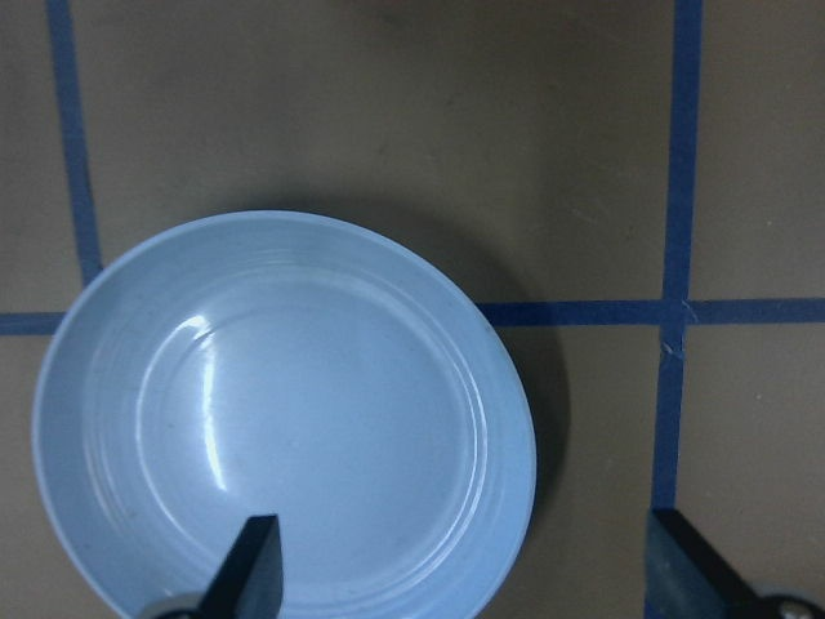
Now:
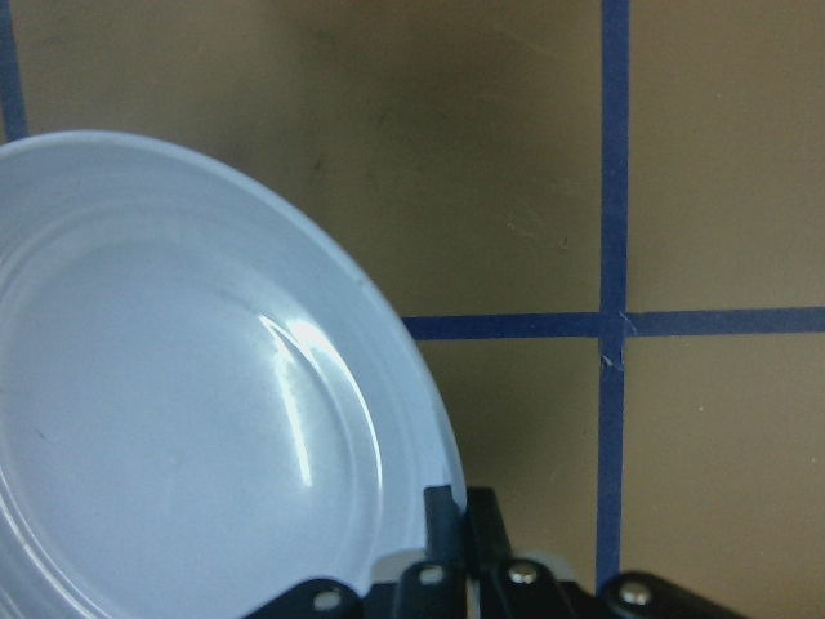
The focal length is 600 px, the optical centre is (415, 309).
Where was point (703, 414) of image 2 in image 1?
[760, 402]
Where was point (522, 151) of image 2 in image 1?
[590, 138]
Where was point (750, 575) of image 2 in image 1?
[800, 561]
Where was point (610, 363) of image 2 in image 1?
[670, 350]
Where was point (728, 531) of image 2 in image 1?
[781, 518]
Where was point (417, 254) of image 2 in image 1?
[480, 241]
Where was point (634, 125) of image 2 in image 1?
[703, 114]
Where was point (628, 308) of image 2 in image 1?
[690, 296]
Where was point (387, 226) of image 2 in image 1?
[451, 212]
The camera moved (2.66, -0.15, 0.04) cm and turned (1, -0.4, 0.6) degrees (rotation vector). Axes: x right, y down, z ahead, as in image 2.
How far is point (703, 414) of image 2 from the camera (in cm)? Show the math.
Match in image 1: (760, 402)
Lens distortion: small
Without the rotation = (760, 402) rotated by (-1, 0.4, -0.6) degrees = (768, 409)
Shift in x = 768 − 703 = 65 px
Pixels from centre = 768 − 415 = 353 px
Depth = (focal length × move right − pixels from centre × move ahead) ÷ shift = (600 × 2.66 − 353 × 0.04) ÷ 65 = (1596 − 14.12) ÷ 65 = 1581.88 ÷ 65 = 24.3 cm
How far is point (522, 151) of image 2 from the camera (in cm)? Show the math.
Match in image 1: (590, 138)
Lens distortion: small
Without the rotation = (590, 138) rotated by (-1, 0.4, -0.6) degrees = (592, 147)
Shift in x = 592 − 522 = 70 px
Pixels from centre = 592 − 415 = 177 px
Depth = (focal length × move right − pixels from centre × move ahead) ÷ shift = (600 × 2.66 − 177 × 0.04) ÷ 70 = (1596 − 7.08) ÷ 70 = 1588.92 ÷ 70 = 22.7 cm
